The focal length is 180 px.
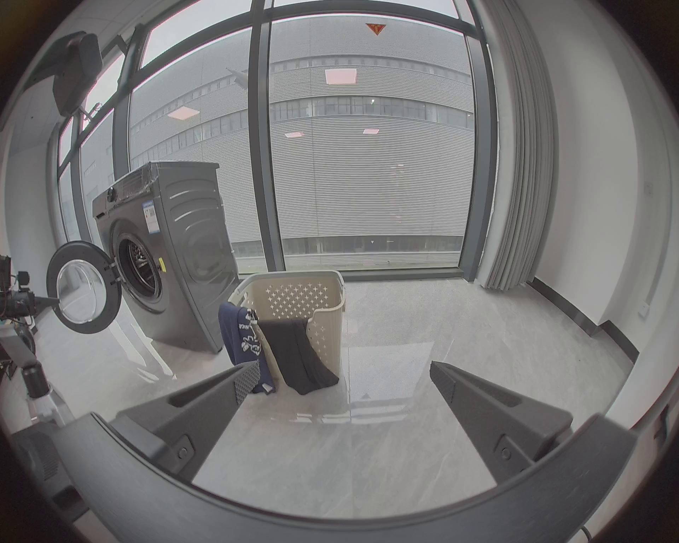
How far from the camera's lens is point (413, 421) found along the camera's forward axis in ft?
1.551

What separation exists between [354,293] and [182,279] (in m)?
0.956

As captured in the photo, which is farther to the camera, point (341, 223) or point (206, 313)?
point (341, 223)

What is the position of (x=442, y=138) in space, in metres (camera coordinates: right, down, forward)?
(0.692, -0.892, 0.960)

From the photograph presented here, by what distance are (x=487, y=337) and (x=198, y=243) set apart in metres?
1.425

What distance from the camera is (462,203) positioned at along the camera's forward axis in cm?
116.0

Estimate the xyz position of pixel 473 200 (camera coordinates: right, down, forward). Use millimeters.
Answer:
(981, -519, 1116)

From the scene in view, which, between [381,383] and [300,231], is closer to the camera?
[381,383]

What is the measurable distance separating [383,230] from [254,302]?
0.961 meters

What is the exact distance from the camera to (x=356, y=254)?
4.406ft

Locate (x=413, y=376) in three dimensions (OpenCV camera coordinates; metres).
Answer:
(0.292, 0.417, 0.633)

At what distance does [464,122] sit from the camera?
0.891m

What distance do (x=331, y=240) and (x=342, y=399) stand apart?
0.990m

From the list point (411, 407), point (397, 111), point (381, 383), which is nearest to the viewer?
point (411, 407)

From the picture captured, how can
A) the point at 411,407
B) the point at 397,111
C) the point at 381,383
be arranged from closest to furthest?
the point at 411,407, the point at 381,383, the point at 397,111

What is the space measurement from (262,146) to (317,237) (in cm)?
69.0

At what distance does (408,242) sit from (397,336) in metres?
0.740

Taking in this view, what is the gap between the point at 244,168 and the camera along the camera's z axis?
1.021 meters

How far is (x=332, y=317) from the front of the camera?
506 mm

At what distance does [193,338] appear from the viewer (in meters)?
0.672

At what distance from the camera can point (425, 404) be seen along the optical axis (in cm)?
52.0

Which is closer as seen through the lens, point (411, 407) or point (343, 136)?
point (411, 407)

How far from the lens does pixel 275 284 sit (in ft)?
2.366
